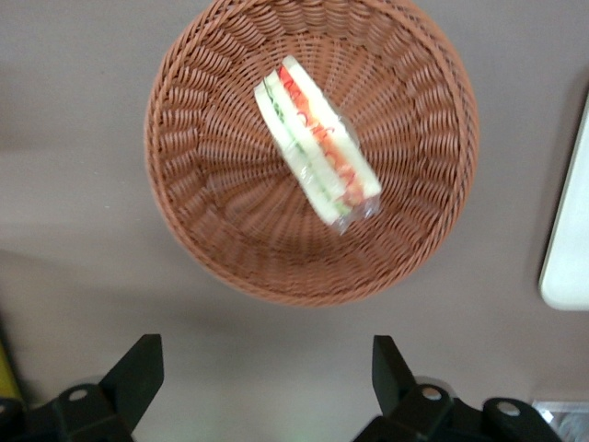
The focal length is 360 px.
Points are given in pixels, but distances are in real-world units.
* **direct distance the point at [33, 190]–the point at [559, 93]:** 54.6 cm
* **direct distance the point at [178, 395]–the point at [432, 237]:** 40.0 cm
* **extra depth of the point at [33, 190] over the point at [432, 237]:** 5.8 cm
* **the point at [500, 176] depth estimate:** 36.5 cm
* **estimated depth of the point at [178, 395]:** 49.1 cm
* **the point at [421, 248] depth value:** 33.6 cm
